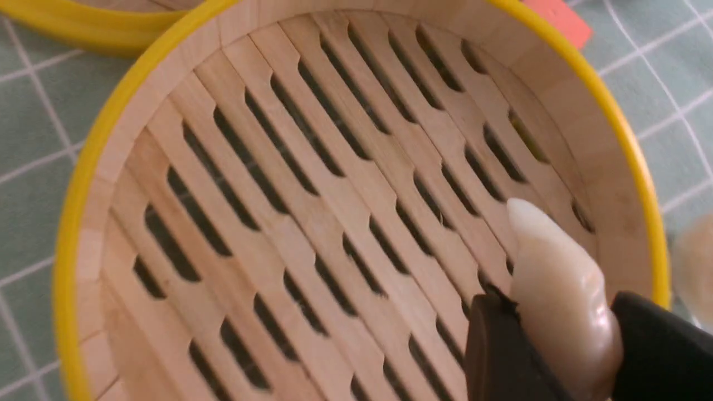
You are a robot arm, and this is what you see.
For pixel [182, 20] and the cream dumpling near [557, 301], whose distance to the camera is larger?
=> Pixel [182, 20], by depth.
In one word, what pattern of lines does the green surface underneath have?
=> grid
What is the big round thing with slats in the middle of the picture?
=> a bamboo steamer basket
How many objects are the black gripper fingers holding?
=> just one
